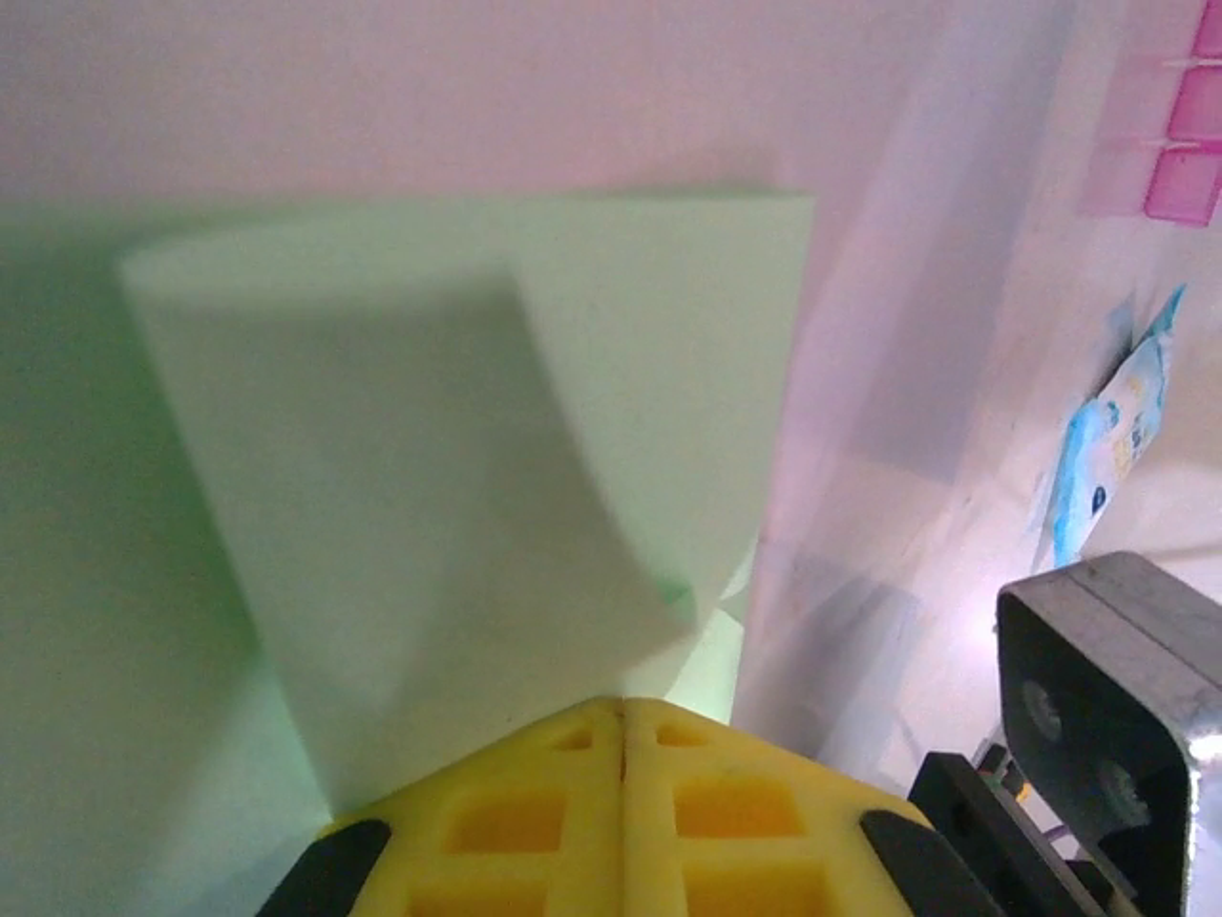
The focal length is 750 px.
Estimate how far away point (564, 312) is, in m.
0.068
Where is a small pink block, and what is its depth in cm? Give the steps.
Position in the image: (1186, 186)
Opposite edges: (1177, 222), (1193, 150)
Apparent span = √((1193 − 1177)² + (222 − 150)²) = 74 px
Physical span ≈ 2.7 cm
Distance = focal length × physical span / apparent span = 750 × 2.7 / 74 = 27.4 cm
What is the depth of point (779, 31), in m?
0.080
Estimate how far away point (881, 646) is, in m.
0.192
